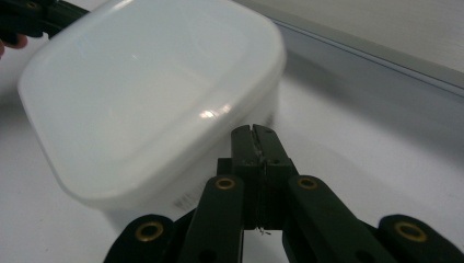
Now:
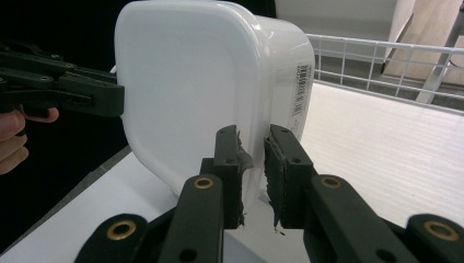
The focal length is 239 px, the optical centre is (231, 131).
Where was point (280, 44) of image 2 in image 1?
out of view
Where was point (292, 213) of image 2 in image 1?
on the gripper
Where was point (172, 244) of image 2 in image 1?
on the gripper
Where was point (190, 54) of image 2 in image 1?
out of view
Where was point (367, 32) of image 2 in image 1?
out of view
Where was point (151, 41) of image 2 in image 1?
out of view
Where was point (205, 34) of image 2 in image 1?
out of view
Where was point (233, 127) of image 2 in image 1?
moved
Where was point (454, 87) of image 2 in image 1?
out of view
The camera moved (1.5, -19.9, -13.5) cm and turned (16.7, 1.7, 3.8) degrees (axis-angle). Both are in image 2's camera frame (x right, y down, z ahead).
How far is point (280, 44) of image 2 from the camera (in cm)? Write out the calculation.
Same point in image 1: out of view, so can't triangulate
Estimated depth ~ 11.2 cm
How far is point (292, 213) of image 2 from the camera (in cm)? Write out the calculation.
Same point in image 1: it moves with the camera, so can't triangulate
Estimated depth ~ 7.9 cm
